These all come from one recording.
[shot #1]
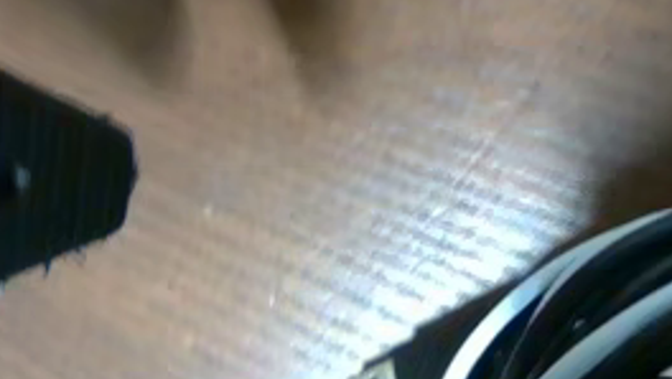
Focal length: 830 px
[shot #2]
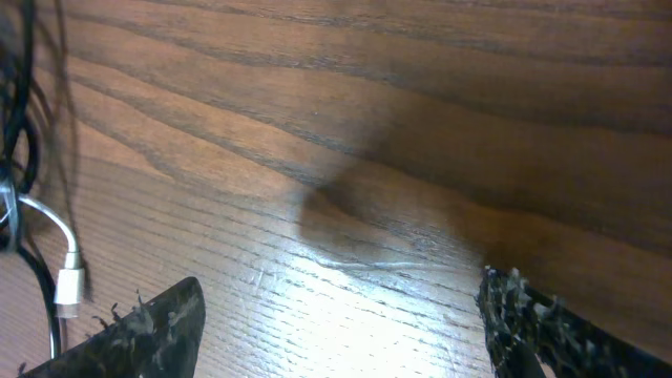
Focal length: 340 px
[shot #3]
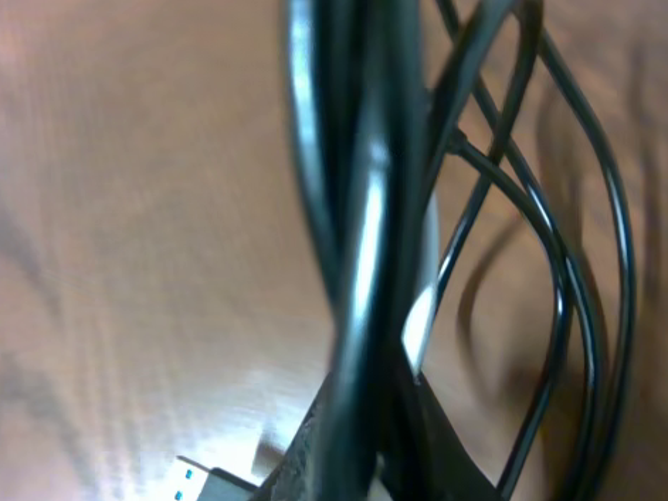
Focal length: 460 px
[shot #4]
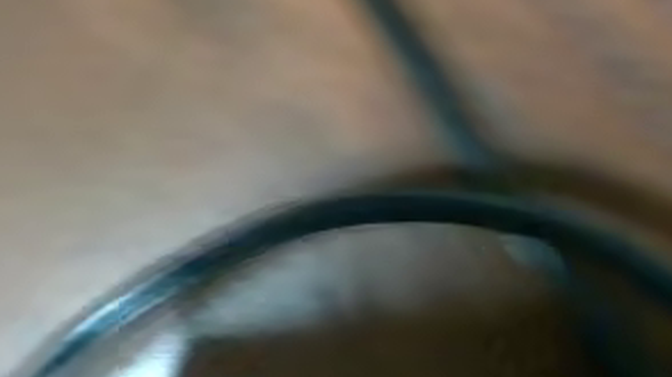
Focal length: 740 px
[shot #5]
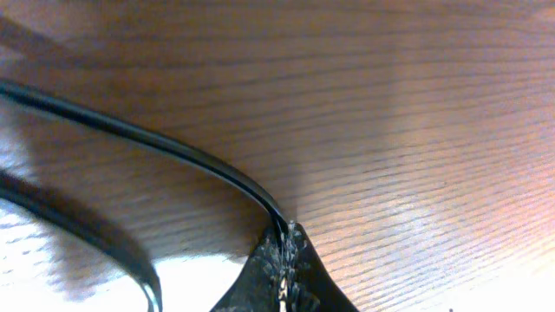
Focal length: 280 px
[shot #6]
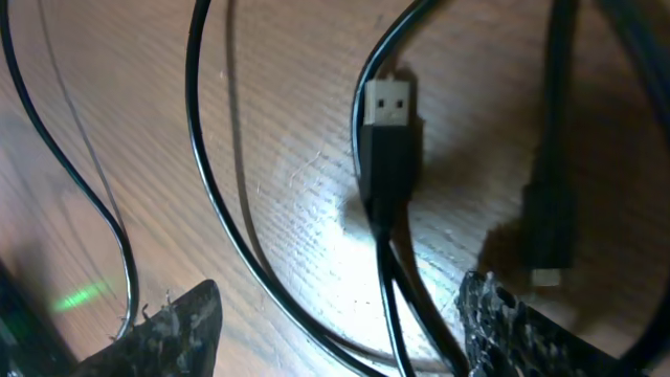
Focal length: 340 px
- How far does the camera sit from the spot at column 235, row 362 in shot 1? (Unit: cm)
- 16.4 cm
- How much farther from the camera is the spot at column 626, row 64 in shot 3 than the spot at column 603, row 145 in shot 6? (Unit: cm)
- 8.4 cm
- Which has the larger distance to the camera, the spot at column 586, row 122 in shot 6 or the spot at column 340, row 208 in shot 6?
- the spot at column 340, row 208 in shot 6
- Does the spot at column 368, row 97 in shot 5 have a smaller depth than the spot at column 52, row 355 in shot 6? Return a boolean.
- true
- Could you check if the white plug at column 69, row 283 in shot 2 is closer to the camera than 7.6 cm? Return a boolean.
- false
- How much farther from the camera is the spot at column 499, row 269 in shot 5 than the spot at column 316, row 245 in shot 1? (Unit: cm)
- 2.4 cm
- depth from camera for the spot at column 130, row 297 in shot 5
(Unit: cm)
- 8.4 cm
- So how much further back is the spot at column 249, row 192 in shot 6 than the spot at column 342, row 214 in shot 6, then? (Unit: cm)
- 2.1 cm
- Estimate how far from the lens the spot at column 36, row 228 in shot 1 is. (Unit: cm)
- 11.1 cm
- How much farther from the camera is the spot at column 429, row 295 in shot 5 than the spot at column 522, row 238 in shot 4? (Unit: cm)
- 5.1 cm
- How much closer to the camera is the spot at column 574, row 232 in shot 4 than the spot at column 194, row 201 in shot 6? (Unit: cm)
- 6.0 cm
